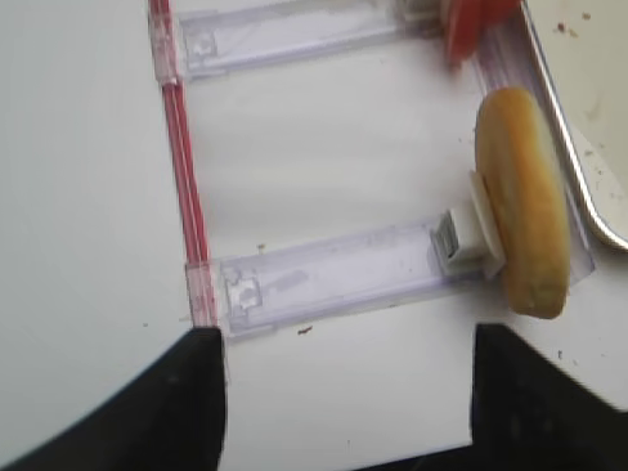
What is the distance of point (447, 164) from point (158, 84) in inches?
6.15

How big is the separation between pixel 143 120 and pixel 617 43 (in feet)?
0.825

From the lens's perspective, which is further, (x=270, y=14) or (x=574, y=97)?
(x=270, y=14)

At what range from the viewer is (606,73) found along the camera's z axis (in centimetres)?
32.2

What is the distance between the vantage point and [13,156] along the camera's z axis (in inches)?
13.00

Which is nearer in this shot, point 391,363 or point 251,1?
point 391,363

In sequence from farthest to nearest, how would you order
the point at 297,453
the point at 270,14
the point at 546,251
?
1. the point at 270,14
2. the point at 297,453
3. the point at 546,251

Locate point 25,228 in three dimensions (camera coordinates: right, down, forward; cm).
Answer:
(-14.2, -0.4, 32.0)

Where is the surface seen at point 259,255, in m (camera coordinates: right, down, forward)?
(-0.027, 0.010, 0.310)

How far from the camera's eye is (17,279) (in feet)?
1.028

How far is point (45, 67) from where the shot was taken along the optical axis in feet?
1.122

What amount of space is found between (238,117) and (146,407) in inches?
10.09

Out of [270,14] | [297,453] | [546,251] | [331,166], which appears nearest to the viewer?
[546,251]

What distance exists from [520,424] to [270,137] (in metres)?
0.252

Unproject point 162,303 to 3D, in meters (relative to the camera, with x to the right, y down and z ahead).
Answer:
(-0.072, 0.032, 0.306)

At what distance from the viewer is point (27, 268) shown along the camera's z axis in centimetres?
31.5

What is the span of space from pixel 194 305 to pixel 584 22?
25.0 cm

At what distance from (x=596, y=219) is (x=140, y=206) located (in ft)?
0.715

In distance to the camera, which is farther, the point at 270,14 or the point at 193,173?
the point at 270,14

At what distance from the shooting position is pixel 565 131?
0.302 metres

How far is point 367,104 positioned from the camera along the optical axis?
32.7 centimetres

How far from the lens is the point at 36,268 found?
0.314 metres

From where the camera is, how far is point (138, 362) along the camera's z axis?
0.984ft
